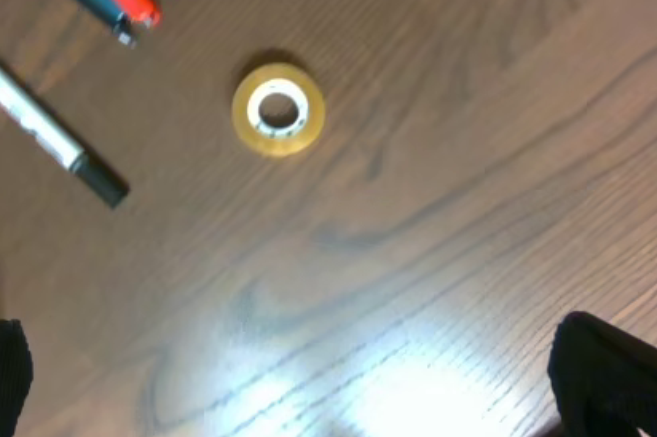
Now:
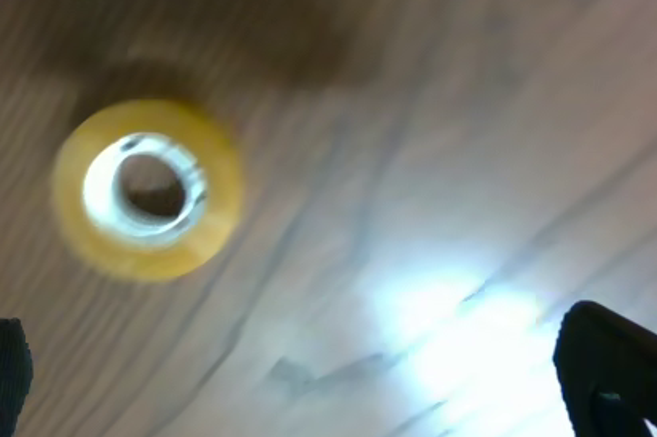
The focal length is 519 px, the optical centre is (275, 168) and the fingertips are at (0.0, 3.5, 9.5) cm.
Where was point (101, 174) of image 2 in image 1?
[256, 99]
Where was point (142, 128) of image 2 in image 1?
[284, 78]
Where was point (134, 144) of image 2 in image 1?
[276, 86]
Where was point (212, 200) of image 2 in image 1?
[308, 123]
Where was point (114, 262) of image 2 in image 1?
[253, 142]
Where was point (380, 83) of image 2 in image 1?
[399, 85]
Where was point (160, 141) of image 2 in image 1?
[289, 87]
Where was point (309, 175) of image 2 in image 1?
[356, 124]
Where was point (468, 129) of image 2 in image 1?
[440, 117]
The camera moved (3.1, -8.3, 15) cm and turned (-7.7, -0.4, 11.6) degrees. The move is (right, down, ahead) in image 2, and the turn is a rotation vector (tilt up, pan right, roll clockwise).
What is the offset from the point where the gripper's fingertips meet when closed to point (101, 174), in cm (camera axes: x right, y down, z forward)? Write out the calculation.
Match in image 1: (256, 99)
Lens distortion: small
Without the rotation = (256, 99) rotated by (7.7, 0.4, -11.6) degrees = (238, 32)
Shift in y = 32 - 174 = -142 px
Pixels from centre = 32 - 168 = -136 px
Depth = (focal length * move down - pixels from centre * move ahead) / shift = (519 * (-8.3) - (-136) * 15) / (-142) = (-4307.7 - (-2040)) / (-142) = -2267.7 / (-142) = 16.0 cm
Right of the camera = (x - centre x) * depth / focal length = (101 - 275) * 16.0 / 519 = -5.4 cm
Down from the camera = (y - centre y) * depth / focal length = (174 - 168) * 16.0 / 519 = 0.2 cm
From the fingertips = (right, down, depth) - fingertips = (-5.4, 0.2, 16.0) - (0.0, 3.5, 9.5) = (-5.4, -3.3, 6.5) cm
Between the fingers? no
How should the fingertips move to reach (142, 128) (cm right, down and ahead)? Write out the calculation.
Match in image 1: (284, 78)
Lens distortion: small
Without the rotation = (284, 78) rotated by (7.7, 0.4, -11.6) degrees = (262, 4)
Shift in y = 4 - 128 = -124 px
Pixels from centre = 4 - 168 = -164 px
Depth = (focal length * move down - pixels from centre * move ahead) / shift = (519 * (-8.3) - (-164) * 15) / (-124) = (-4307.7 - (-2460)) / (-124) = -1847.7 / (-124) = 14.9 cm
Right of the camera = (x - centre x) * depth / focal length = (142 - 275) * 14.9 / 519 = -3.8 cm
Down from the camera = (y - centre y) * depth / focal length = (128 - 168) * 14.9 / 519 = -1.1 cm
From the fingertips = (right, down, depth) - fingertips = (-3.8, -1.1, 14.9) - (0.0, 3.5, 9.5) = (-3.8, -4.6, 5.4) cm
Between the fingers? no
